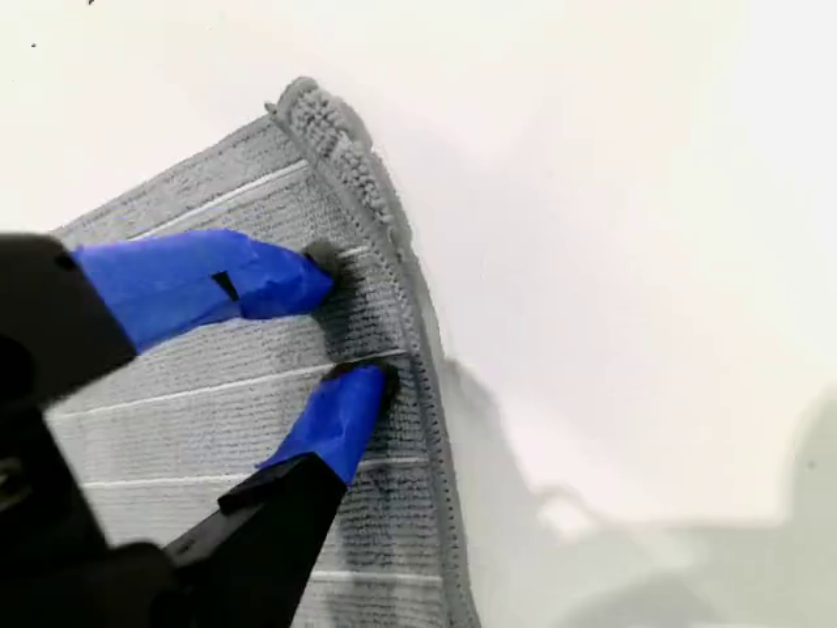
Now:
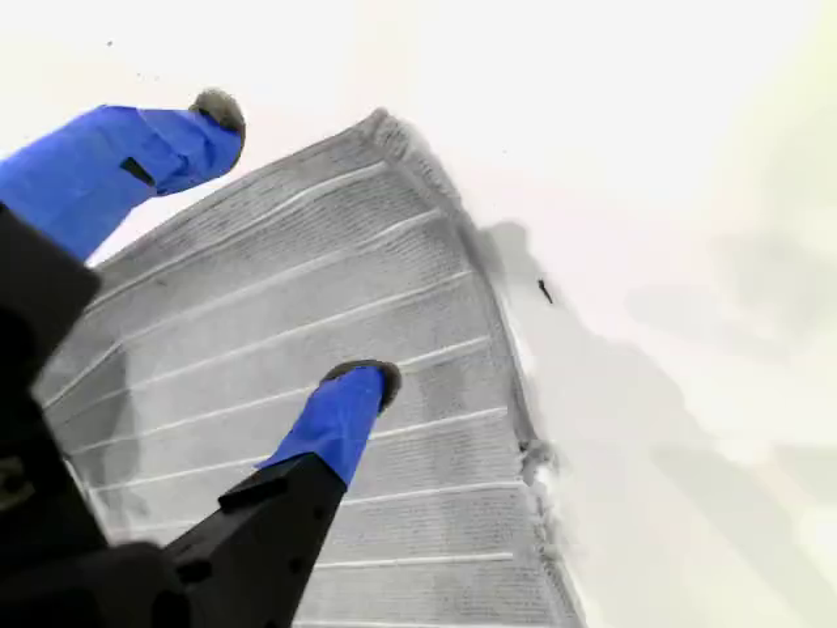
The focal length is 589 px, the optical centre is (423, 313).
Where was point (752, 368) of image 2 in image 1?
out of view
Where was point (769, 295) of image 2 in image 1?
out of view
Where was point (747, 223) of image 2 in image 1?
out of view
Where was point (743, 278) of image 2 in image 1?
out of view
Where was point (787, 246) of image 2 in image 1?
out of view
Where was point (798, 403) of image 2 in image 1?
out of view
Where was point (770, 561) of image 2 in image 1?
out of view
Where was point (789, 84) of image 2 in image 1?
out of view
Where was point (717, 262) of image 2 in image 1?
out of view
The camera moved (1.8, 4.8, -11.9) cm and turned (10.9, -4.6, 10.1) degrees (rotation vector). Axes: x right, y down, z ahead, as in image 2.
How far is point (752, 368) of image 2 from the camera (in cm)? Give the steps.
Match in image 1: out of view, so can't triangulate
Depth by eye ≈ 14.8 cm
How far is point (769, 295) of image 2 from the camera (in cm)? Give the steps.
Match in image 1: out of view, so can't triangulate
Depth by eye ≈ 14.6 cm
